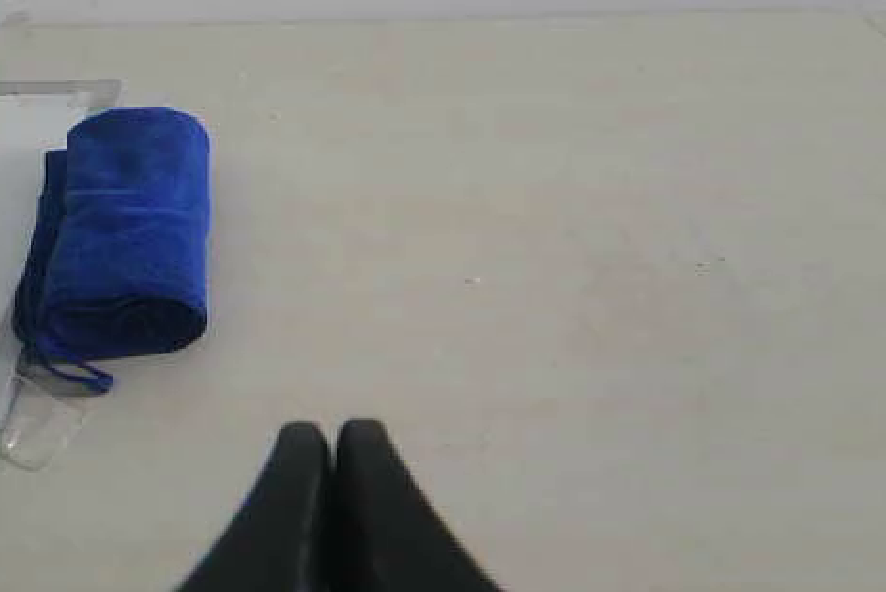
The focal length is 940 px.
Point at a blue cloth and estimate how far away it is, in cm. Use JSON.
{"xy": [125, 227], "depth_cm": 40.2}
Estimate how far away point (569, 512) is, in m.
0.323
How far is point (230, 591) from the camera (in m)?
0.078
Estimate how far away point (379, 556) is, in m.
0.085
